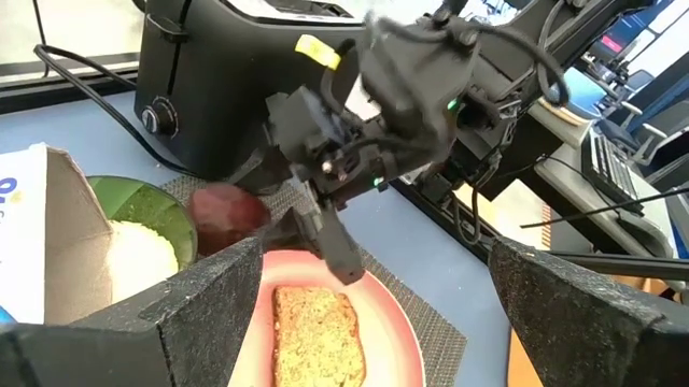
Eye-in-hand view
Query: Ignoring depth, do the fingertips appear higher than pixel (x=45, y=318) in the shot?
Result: Yes.
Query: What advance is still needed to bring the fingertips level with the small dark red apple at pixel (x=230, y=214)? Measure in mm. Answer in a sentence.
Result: In the gripper's forward direction, the gap from the tips to the small dark red apple at pixel (x=230, y=214) measures 181 millimeters.
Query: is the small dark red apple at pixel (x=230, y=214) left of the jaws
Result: Yes.
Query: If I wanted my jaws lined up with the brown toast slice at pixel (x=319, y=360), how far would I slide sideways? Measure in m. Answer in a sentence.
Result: Taken left-right from the claw, the brown toast slice at pixel (x=319, y=360) is located 0.034 meters to the left.
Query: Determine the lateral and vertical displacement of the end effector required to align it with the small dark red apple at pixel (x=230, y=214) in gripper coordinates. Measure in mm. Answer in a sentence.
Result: To line the gripper up with the small dark red apple at pixel (x=230, y=214) in its own frame, it should move 112 millimeters to the left and 62 millimeters down.
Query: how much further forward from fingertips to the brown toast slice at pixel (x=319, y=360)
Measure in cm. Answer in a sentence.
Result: The forward offset of the brown toast slice at pixel (x=319, y=360) from the gripper's fingertips along the gripper's axis is 12.9 centimeters.
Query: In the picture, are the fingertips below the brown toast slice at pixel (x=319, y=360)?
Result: No.
